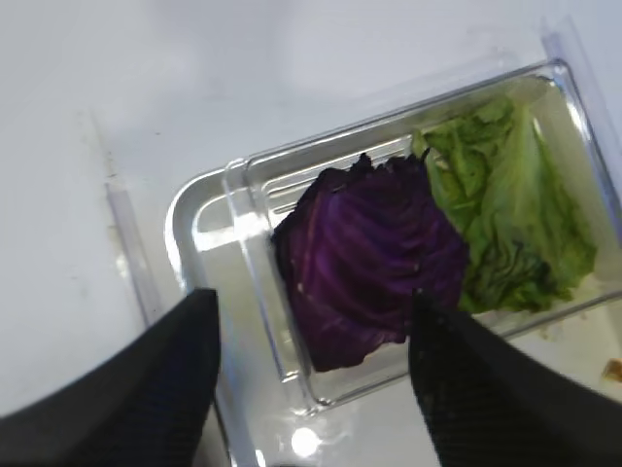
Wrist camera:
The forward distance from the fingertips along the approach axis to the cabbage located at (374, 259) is 4.9 inches.
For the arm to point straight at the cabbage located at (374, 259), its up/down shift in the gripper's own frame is 1.8 inches down.
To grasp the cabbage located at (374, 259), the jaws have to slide right.
